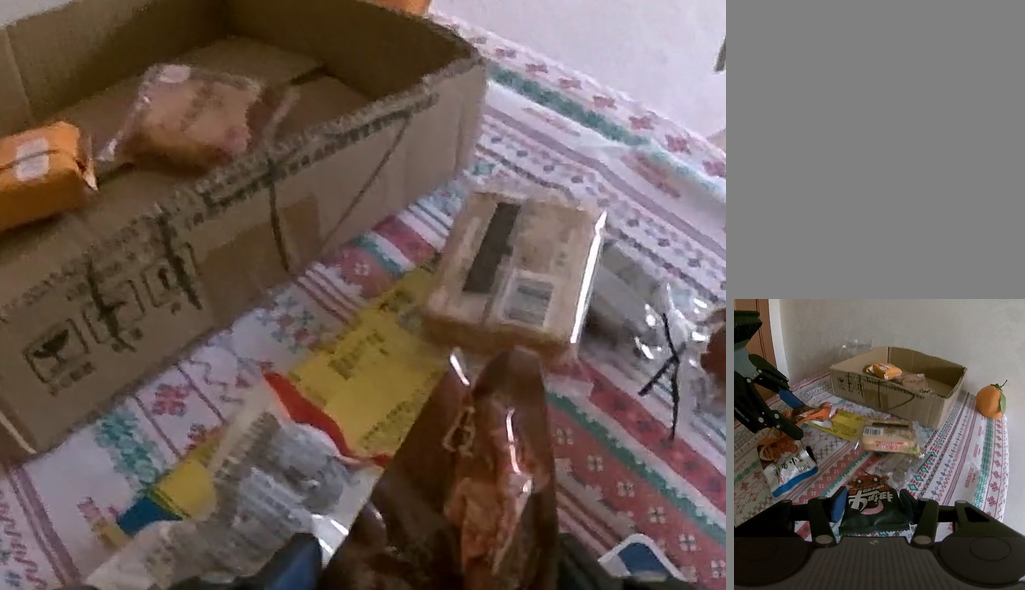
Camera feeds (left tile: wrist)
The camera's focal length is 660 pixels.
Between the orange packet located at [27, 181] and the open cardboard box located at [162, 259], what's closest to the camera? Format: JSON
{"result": "open cardboard box"}
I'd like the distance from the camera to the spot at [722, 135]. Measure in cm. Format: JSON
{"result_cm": 133.1}
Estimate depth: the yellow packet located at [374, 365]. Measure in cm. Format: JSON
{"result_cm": 23.8}
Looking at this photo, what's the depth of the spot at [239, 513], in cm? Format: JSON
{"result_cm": 18.0}
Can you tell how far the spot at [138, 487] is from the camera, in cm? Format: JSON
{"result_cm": 21.9}
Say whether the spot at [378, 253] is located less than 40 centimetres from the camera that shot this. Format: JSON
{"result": true}
